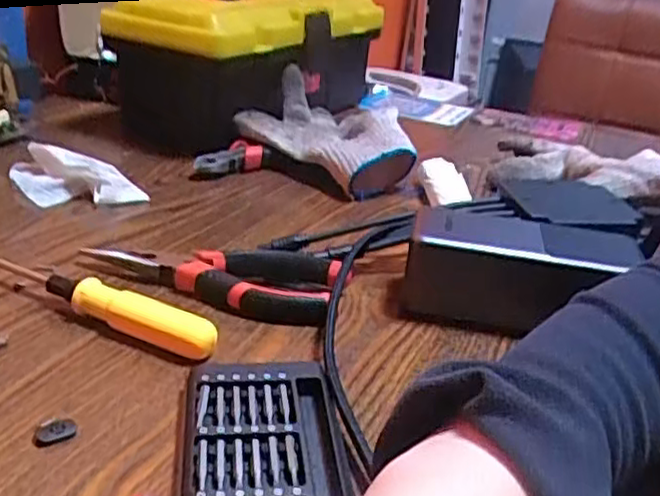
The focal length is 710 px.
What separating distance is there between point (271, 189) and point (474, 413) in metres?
0.363

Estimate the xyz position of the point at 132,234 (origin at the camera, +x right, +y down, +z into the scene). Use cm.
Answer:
(-13.4, -0.9, 47.8)

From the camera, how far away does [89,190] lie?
0.513 metres

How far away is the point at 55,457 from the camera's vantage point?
0.285 m

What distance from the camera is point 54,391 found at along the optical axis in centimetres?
32.2

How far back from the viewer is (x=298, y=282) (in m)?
0.430

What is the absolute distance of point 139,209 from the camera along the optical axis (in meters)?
0.510

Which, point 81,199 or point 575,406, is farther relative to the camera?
point 81,199

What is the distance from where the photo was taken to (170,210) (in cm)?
51.0

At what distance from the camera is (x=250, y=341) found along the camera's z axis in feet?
1.233

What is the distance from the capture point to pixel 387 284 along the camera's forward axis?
1.454 ft

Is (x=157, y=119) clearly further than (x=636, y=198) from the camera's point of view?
Yes

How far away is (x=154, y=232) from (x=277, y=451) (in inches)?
9.51

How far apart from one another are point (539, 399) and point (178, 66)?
0.451 m

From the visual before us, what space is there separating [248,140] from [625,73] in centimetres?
69.2

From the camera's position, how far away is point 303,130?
61.1 cm

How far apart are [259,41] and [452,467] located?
19.33 inches

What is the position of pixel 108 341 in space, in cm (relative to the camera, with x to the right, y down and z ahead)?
(-11.3, 4.8, 36.2)

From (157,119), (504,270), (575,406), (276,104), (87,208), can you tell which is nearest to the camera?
(575,406)

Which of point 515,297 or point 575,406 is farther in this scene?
point 515,297

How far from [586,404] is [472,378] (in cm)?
4.3

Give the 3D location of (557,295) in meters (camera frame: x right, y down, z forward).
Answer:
(0.125, 0.026, 0.388)

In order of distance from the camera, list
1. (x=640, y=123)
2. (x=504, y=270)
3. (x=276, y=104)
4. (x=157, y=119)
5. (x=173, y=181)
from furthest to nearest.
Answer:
(x=640, y=123) > (x=157, y=119) > (x=276, y=104) > (x=173, y=181) > (x=504, y=270)
